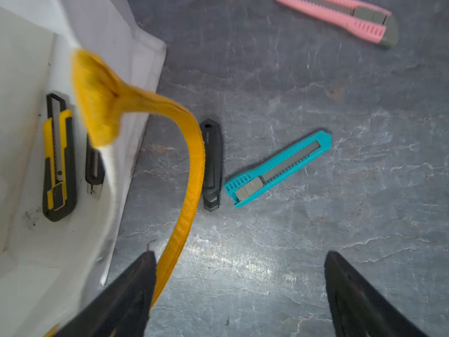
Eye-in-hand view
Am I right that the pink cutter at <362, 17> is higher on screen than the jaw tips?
Yes.
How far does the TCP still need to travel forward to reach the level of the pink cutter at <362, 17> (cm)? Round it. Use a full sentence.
To be level with the pink cutter at <362, 17>, the gripper must still advance 23cm.
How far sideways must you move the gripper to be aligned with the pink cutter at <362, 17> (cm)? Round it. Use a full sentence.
The lateral move that lines the hand up with the pink cutter at <362, 17> is 15cm to the right.
